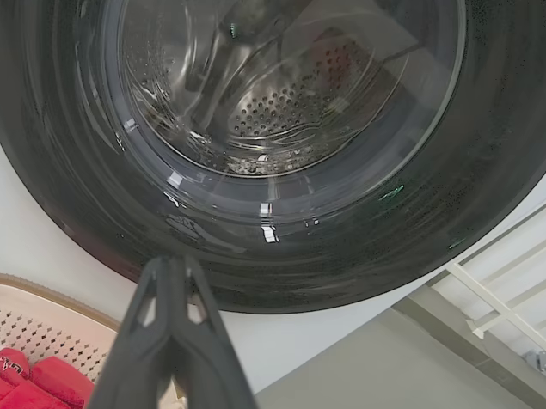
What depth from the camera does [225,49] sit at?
0.363 meters

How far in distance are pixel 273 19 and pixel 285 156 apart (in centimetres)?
13.1

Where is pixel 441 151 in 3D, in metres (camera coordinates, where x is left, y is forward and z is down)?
(-0.136, 0.382, -0.044)

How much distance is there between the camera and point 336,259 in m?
0.423

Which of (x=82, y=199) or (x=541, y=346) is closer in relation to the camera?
(x=82, y=199)

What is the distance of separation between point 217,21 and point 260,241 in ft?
0.686

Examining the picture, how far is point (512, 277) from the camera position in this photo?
1.528 meters

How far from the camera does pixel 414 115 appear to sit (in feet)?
1.311

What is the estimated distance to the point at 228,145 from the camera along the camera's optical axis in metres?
0.415

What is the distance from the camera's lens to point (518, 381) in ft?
5.296

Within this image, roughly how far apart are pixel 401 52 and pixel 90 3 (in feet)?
0.840

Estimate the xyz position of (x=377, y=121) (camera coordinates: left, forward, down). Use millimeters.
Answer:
(-92, 410, -76)

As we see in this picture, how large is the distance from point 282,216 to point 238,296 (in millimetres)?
92

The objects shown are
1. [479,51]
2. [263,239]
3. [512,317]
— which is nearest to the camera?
[479,51]

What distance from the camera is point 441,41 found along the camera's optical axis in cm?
36.7

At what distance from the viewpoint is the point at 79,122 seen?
0.334 meters

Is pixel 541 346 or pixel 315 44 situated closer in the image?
pixel 315 44

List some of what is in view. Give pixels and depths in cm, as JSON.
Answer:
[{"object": "perforated steel drum", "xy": [272, 111], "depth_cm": 40.1}]
